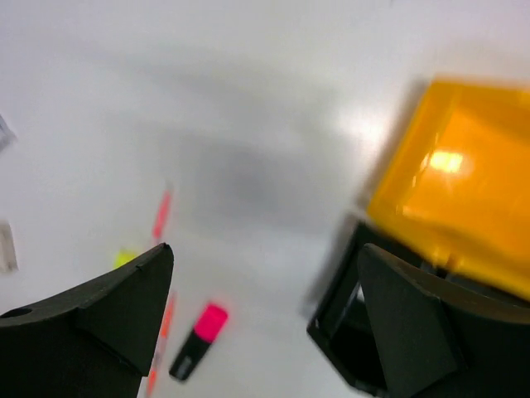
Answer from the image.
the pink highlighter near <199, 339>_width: 2.5 cm
